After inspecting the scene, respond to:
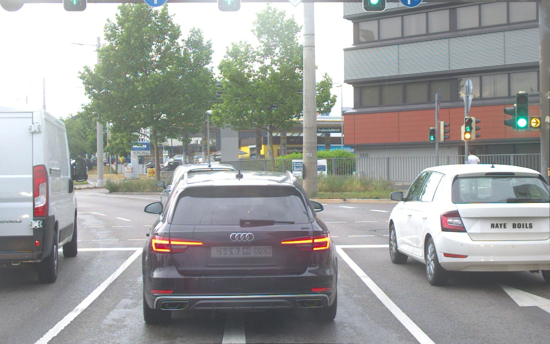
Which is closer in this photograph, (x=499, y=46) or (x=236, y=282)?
(x=236, y=282)

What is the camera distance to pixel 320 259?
8.13m

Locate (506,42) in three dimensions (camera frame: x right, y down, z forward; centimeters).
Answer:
(1272, -683, 5362)

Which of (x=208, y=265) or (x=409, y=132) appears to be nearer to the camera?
(x=208, y=265)

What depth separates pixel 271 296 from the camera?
26.5ft

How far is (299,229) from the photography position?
26.6ft

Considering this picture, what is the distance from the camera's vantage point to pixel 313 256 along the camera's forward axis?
8.13m

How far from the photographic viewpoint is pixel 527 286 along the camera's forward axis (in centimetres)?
1119

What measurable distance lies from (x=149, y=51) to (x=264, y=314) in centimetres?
4544

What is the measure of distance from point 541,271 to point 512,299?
1.76 ft

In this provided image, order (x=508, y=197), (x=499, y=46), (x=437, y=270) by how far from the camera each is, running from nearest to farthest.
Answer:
(x=437, y=270)
(x=508, y=197)
(x=499, y=46)

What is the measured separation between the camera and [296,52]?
45376 mm

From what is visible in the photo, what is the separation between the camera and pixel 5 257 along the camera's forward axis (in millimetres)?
11329

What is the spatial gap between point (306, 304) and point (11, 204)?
15.4 feet

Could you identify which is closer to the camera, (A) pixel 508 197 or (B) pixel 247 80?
(A) pixel 508 197

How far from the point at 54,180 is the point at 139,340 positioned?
13.0ft

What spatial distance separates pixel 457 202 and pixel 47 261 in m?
4.81

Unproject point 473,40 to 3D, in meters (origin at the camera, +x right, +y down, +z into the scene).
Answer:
(11.23, -7.12, 55.02)

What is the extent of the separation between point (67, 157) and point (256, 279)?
5.72 metres

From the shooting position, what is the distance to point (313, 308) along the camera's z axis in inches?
319

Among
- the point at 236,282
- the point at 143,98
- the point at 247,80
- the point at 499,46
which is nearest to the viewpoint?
the point at 236,282

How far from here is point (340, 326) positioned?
8.06 meters

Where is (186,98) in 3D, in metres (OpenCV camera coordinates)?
(-4.59, -3.64, 51.65)
